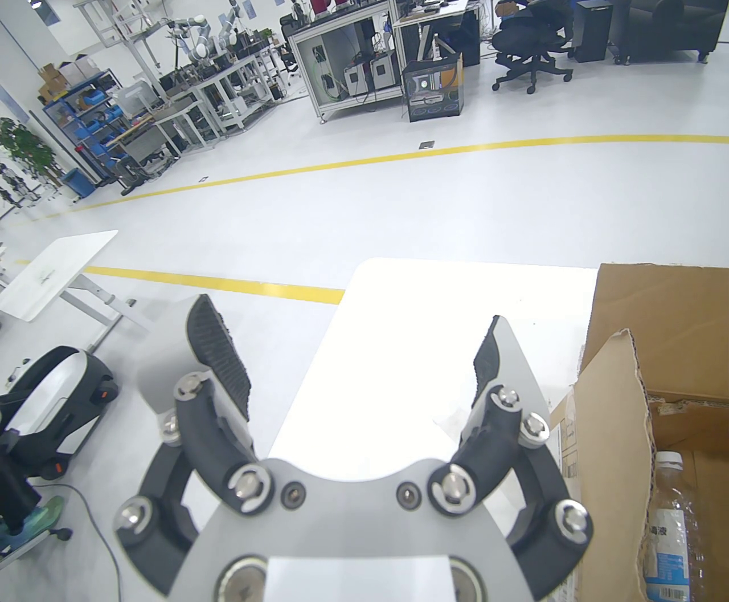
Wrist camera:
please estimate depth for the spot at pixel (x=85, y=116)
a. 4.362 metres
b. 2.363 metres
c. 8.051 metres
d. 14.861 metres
a
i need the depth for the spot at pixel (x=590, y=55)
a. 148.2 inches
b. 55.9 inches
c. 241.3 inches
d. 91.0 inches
d
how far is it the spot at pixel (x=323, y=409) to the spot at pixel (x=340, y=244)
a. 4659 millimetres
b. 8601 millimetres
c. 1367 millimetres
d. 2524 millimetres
c
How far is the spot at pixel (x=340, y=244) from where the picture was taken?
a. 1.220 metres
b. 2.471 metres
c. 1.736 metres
c
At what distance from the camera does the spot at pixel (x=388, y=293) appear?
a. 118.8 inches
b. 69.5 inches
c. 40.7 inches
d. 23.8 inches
d
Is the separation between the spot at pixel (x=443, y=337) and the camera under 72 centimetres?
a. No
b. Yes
b
